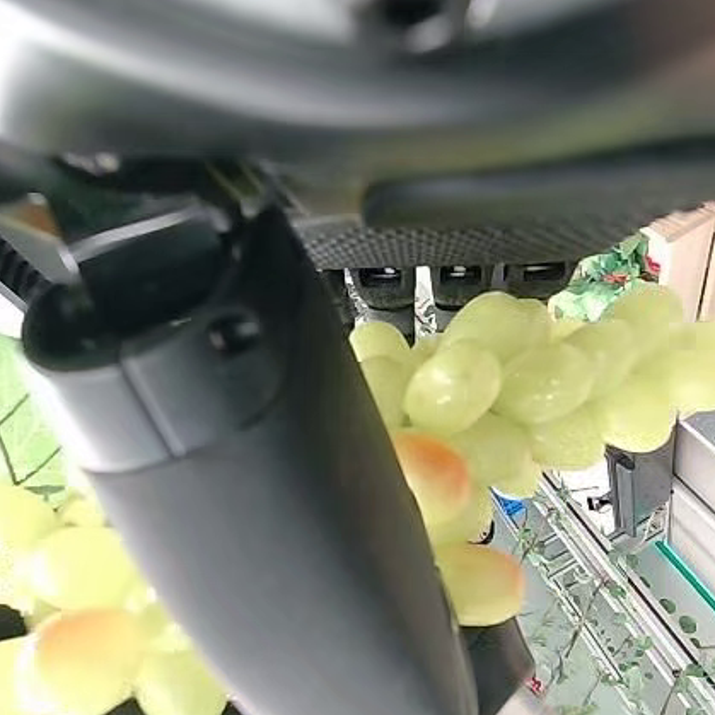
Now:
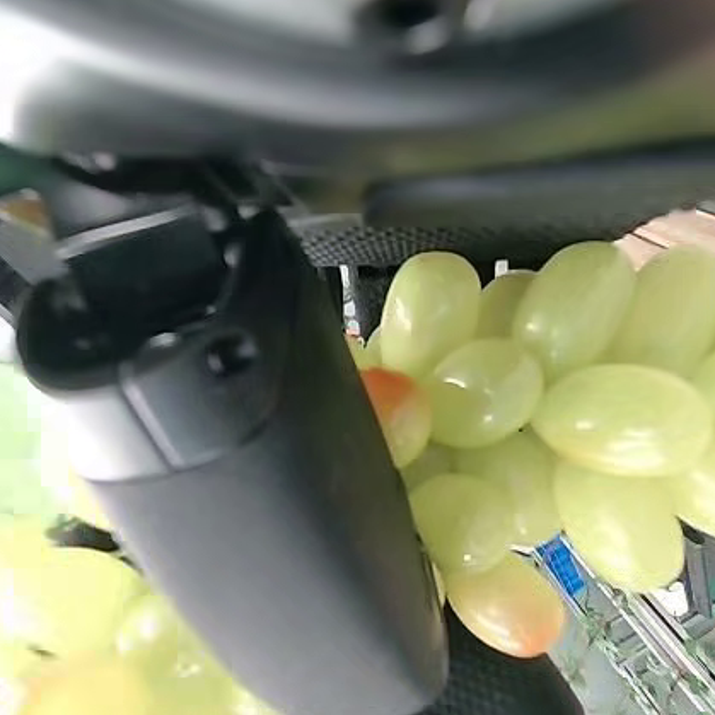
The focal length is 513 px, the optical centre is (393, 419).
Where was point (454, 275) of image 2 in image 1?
moved
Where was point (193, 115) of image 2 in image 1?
on the gripper
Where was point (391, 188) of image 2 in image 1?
on the gripper
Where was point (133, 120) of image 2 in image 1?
on the gripper
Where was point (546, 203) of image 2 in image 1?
on the gripper
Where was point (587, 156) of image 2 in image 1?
on the gripper
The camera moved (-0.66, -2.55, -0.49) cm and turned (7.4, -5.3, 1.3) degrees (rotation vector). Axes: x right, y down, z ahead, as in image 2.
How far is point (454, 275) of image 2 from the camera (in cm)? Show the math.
Same point in image 1: it moved, so can't triangulate
Depth ≈ 10.1 cm
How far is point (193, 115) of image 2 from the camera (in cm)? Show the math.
Same point in image 1: it moves with the camera, so can't triangulate
Depth ≈ 4.6 cm
